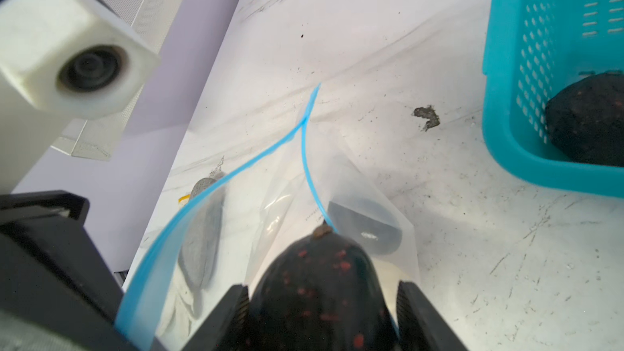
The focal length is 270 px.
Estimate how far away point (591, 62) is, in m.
0.22
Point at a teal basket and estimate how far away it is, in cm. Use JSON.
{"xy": [602, 3], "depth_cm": 22.9}
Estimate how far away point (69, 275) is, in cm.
8.5
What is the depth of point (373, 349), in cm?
6.6
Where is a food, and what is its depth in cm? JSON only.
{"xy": [321, 339], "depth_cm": 6.4}
